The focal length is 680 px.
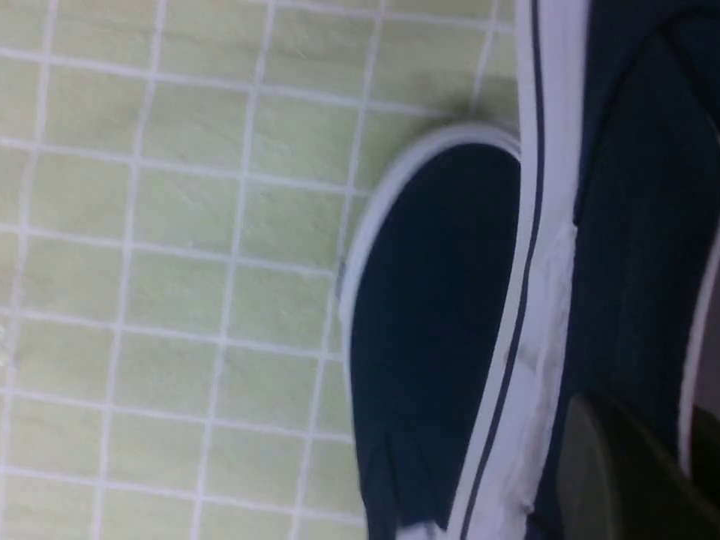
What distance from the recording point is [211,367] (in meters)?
0.318

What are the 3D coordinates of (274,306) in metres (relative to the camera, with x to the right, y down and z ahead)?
(-0.040, 0.017, 0.314)

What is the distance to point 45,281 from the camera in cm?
31.6

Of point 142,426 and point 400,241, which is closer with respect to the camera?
point 400,241

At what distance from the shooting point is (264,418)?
0.321 m

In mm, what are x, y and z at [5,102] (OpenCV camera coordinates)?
(-160, -76, 308)

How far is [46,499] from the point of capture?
1.080ft

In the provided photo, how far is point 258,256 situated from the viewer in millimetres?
311

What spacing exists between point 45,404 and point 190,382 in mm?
71

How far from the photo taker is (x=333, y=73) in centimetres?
29.9

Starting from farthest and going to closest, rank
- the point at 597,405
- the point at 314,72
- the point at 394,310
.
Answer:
the point at 314,72 → the point at 394,310 → the point at 597,405

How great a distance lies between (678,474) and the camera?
8.6cm

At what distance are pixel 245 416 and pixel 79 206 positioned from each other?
123mm

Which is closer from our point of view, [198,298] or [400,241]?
[400,241]

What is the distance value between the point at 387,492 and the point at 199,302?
0.121m

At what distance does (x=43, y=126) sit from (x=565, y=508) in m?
0.284

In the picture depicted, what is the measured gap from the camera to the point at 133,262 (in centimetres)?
31.3

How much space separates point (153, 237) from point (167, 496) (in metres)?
0.125

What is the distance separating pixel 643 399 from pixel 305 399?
22.7 centimetres

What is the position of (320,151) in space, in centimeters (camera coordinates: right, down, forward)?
(-1.8, -5.3, 30.4)

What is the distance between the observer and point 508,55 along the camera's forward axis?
0.297 meters

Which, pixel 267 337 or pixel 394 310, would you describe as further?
pixel 267 337

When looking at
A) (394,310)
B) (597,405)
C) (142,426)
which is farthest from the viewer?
(142,426)
